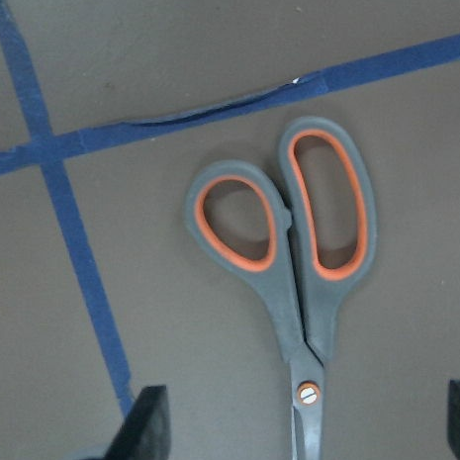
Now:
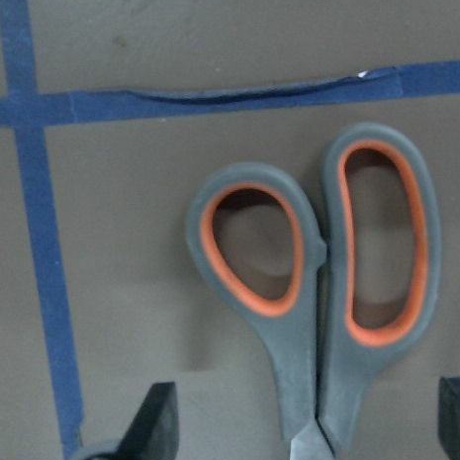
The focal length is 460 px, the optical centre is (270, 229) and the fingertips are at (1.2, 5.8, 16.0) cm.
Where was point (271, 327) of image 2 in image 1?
[260, 280]
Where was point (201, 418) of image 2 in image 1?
[220, 360]
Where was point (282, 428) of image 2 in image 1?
[281, 353]
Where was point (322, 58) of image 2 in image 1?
[264, 73]
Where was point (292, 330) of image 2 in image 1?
[276, 279]
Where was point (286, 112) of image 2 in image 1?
[244, 118]
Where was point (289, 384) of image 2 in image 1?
[280, 319]
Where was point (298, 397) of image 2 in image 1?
[289, 327]
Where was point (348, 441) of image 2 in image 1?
[331, 354]
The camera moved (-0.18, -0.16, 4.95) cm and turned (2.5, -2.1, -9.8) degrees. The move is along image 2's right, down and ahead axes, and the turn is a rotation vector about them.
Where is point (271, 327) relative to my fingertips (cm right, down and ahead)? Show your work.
In image 1: (260, 280)
Lens distortion: small
Corrected for the turn = (260, 280) rotated by (-2.5, 2.1, 9.8) degrees = (266, 299)
Disparity in y = 299 - 327 = -28 px
Pixels from centre = 299 - 229 = 70 px
Depth = (focal length * move down - pixels from centre * move ahead) / disparity = (460 * (-0.16) - 70 * 4.95) / (-28) = (-73.6 - 346.5) / (-28) = -420.1 / (-28) = 15.0 cm
Right of the camera = (x - centre x) * depth / focal length = (271 - 270) * 15.0 / 460 = 0.0 cm
Down from the camera = (y - centre y) * depth / focal length = (327 - 229) * 15.0 / 460 = 3.2 cm
Offset = (right, down, depth) - fingertips = (0.0, 3.2, 15.0) - (1.2, 5.8, 16.0) = (-1.2, -2.6, -1.0) cm
If I closed now, would that point be between the fingertips? no
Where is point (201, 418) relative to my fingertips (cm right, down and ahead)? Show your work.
In image 1: (220, 360)
Lens distortion: small
Corrected for the turn = (220, 360) rotated by (-2.5, 2.1, 9.8) degrees = (213, 372)
Disparity in y = 372 - 418 = -46 px
Pixels from centre = 372 - 229 = 143 px
Depth = (focal length * move down - pixels from centre * move ahead) / disparity = (460 * (-0.16) - 143 * 4.95) / (-46) = (-73.6 - 707.85) / (-46) = -781.45 / (-46) = 17.0 cm
Right of the camera = (x - centre x) * depth / focal length = (201 - 270) * 17.0 / 460 = -2.5 cm
Down from the camera = (y - centre y) * depth / focal length = (418 - 229) * 17.0 / 460 = 7.0 cm
Offset = (right, down, depth) - fingertips = (-2.5, 7.0, 17.0) - (1.2, 5.8, 16.0) = (-3.7, 1.2, 1.0) cm
If I closed now, would that point be between the fingertips? maybe
